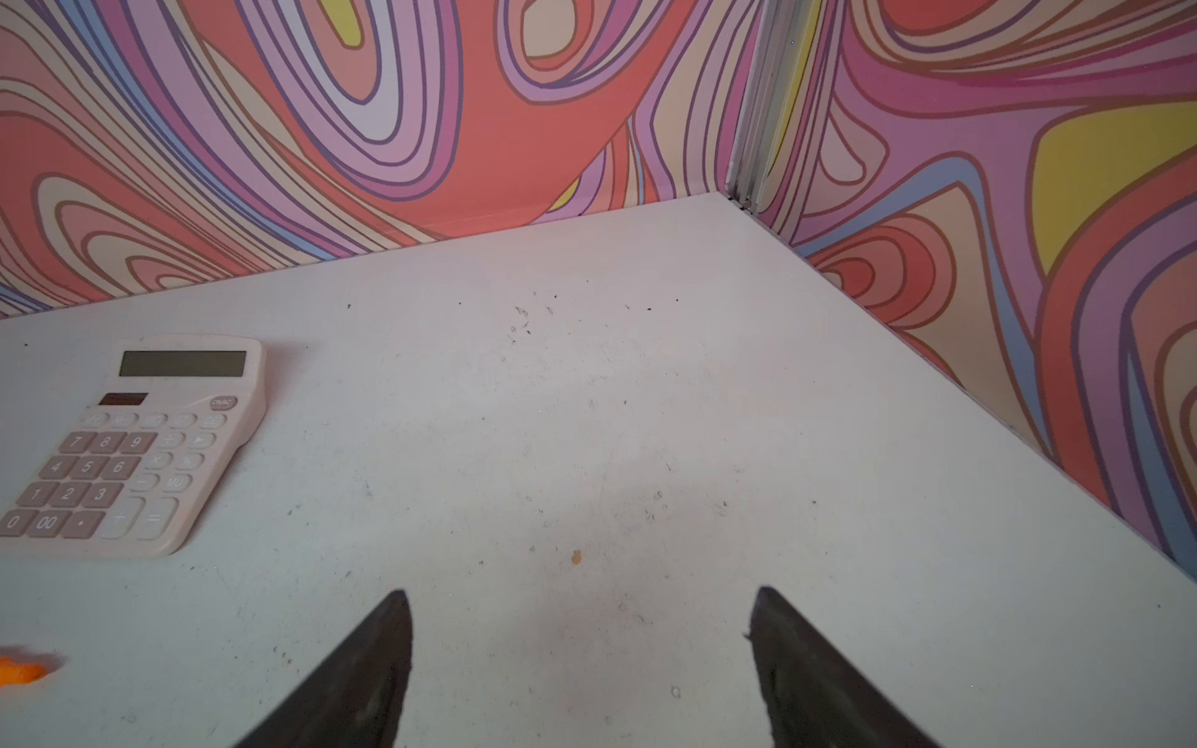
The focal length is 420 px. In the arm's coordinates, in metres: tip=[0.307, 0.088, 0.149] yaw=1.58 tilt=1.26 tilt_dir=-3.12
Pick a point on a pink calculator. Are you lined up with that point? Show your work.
Pink calculator: at (114, 497)
Where the gripper would land, going straight down: (586, 722)
Gap right in the picture ≈ -0.289 m
Gap up in the picture ≈ 0.107 m
Picture right, in the arm's axes = (cos(yaw), sin(yaw)) = (cos(1.58), sin(1.58)) = (-0.009, 1.000)
Picture up, in the arm's axes = (-sin(yaw), cos(yaw)) = (-1.000, -0.009)
Move = gap right * picture right + gap up * picture up = -0.289 * (-0.009, 1.000) + 0.107 * (-1.000, -0.009) = (-0.104, -0.290) m
New position = tip + move = (0.307, 0.088) + (-0.104, -0.290) = (0.203, -0.202) m
Distance to move = sqrt((-0.104)^2 + (-0.290)^2) = 0.308 m
Lined up (within 0.02 m)? 0.308 >= 0.02, so no
